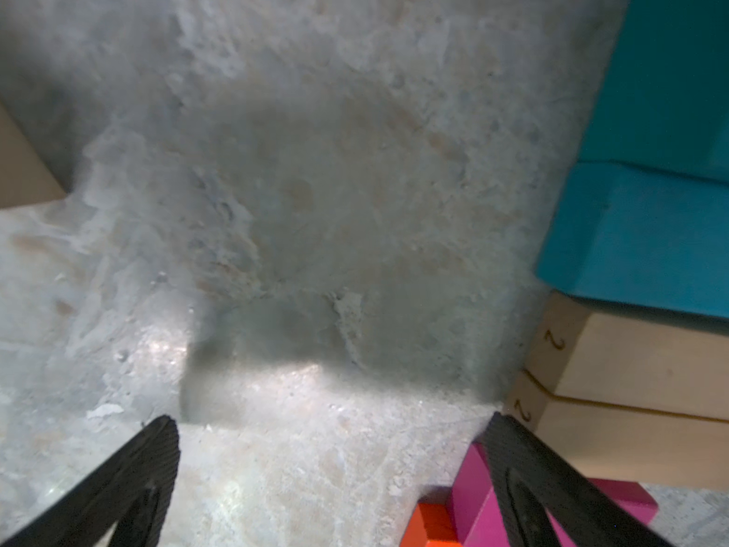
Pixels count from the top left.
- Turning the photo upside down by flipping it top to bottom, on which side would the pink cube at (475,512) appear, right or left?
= right
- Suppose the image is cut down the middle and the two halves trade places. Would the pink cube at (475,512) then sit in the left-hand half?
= yes
